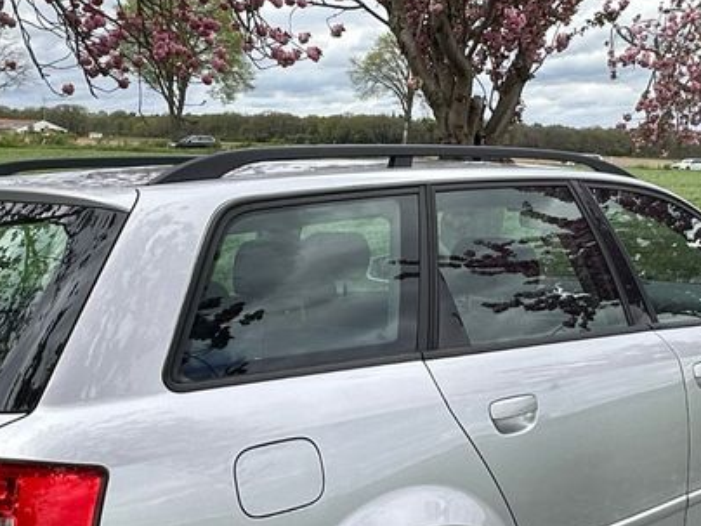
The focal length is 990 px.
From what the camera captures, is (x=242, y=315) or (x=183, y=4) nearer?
(x=242, y=315)

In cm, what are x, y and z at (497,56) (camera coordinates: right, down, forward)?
(150, -208, 1042)

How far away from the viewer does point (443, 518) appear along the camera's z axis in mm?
2279

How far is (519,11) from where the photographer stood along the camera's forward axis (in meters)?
9.95

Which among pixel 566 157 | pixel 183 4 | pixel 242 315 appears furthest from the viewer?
pixel 183 4

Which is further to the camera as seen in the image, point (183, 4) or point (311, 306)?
point (183, 4)

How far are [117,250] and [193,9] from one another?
534 centimetres

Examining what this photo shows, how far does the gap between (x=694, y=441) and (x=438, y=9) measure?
7.58m

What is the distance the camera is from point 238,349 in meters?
2.16

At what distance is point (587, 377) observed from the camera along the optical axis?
9.15 ft

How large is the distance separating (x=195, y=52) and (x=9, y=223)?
5061 millimetres

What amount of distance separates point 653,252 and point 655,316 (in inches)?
11.3

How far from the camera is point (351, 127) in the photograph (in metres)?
23.0

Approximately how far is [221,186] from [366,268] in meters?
0.43

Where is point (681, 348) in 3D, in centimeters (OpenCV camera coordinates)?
(108, 28, 320)

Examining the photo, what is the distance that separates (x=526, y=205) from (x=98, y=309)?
147cm

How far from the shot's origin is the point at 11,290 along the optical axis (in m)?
2.11

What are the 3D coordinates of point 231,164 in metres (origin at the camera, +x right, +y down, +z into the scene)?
(-0.29, -0.24, 2.47)

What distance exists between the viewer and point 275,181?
2432mm

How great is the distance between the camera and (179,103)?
7558mm

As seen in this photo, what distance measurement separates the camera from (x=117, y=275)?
6.75 ft

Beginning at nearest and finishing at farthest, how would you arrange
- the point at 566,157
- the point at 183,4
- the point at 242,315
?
1. the point at 242,315
2. the point at 566,157
3. the point at 183,4
